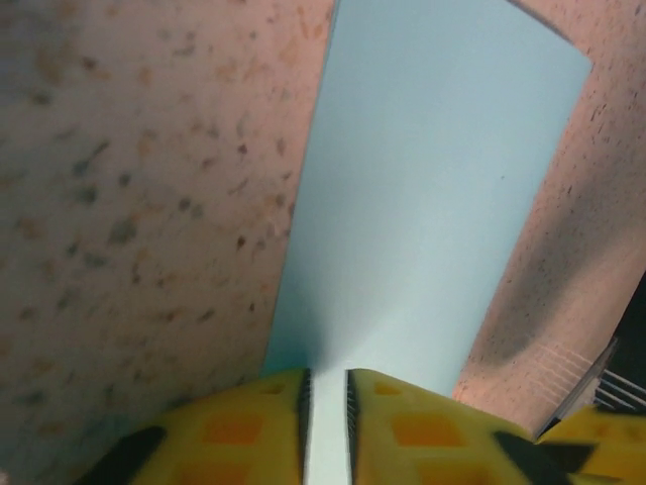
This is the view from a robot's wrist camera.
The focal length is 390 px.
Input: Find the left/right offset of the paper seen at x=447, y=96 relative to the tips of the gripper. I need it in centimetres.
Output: Measured sideways from the fingers, the position of the paper seen at x=447, y=96 is 2.6 cm right.
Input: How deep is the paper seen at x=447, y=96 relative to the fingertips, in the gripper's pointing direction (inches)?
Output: Projected onto the approach axis, the distance from the fingertips to the paper seen at x=447, y=96 comes to 1.0 in.
